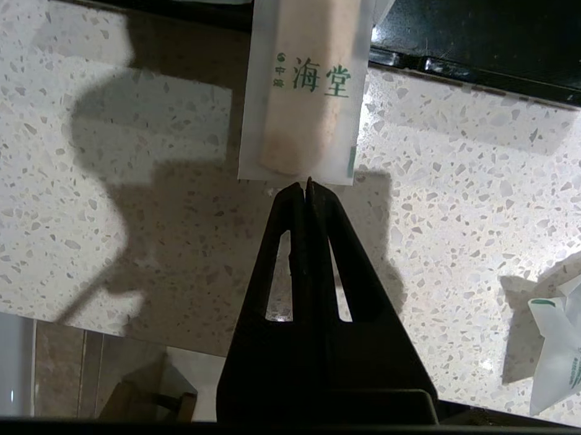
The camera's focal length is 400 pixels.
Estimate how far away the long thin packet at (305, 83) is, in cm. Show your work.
Physical span ≈ 3.5 cm
Edges: (247, 78), (364, 89)
Span in the image = √((364 - 247)² + (89 - 78)²) = 118 px
Depth = focal length × physical span / span in the image = 400 × 3.5 / 118 = 11.9 cm
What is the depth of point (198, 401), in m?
1.277
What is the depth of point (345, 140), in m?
0.123
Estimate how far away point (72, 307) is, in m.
0.196
